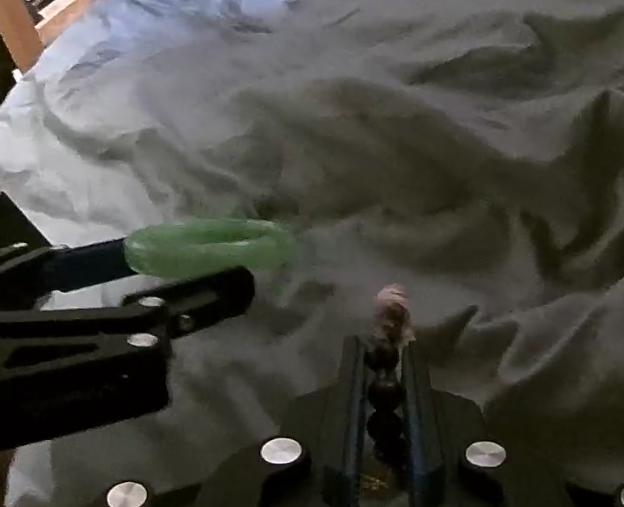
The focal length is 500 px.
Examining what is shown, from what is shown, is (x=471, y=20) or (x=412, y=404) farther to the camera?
(x=471, y=20)

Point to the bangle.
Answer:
[213,245]

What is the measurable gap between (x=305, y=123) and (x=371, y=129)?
0.040 metres

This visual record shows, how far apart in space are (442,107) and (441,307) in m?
0.088

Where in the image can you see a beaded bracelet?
(390, 328)

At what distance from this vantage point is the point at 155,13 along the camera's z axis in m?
0.442

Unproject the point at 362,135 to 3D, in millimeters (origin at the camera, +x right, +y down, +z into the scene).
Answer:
(23, -55, 228)

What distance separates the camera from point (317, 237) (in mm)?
231

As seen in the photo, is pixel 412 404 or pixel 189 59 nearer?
pixel 412 404

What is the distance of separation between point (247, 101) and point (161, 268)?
14.3 centimetres

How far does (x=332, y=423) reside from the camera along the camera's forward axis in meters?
0.091

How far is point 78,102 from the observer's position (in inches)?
15.08

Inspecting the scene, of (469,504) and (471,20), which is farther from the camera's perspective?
(471,20)

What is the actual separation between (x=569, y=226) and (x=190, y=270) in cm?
14.5

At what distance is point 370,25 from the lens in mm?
314

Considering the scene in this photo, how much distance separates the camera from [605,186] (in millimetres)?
162

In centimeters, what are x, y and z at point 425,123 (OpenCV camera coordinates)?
(4.8, -5.6, 20.6)

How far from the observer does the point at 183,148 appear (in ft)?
0.954

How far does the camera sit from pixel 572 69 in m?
0.200
